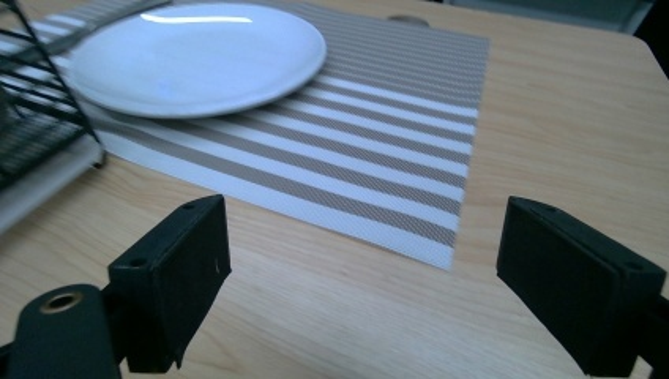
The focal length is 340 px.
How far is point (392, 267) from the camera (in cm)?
17.0
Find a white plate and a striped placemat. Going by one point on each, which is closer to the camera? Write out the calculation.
White plate: at (205, 59), depth ≈ 29.9 cm
Striped placemat: at (347, 155), depth ≈ 22.4 cm
Compare the depths: 22.4 < 29.9
Answer: striped placemat
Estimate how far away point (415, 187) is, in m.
0.206
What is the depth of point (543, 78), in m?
0.308
